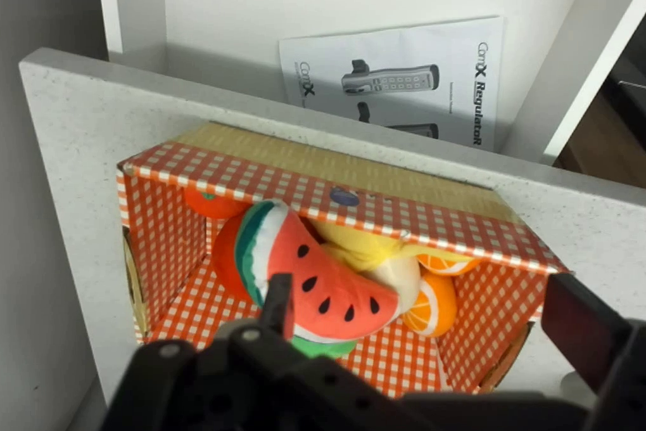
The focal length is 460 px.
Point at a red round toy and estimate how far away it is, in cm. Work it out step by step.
Position in the image: (221, 260)
Opposite edges: (226, 222), (232, 295)
Span in pixels = √((232 − 226)² + (295 − 222)²) = 73 px
True span ≈ 5.2 cm
Depth = focal length × true span ÷ span in pixels = 460 × 5.2 ÷ 73 = 32.8 cm
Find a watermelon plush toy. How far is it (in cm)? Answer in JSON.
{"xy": [346, 306], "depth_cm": 27.9}
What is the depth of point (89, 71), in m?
0.342
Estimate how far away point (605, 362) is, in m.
0.125
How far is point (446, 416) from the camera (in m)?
0.090
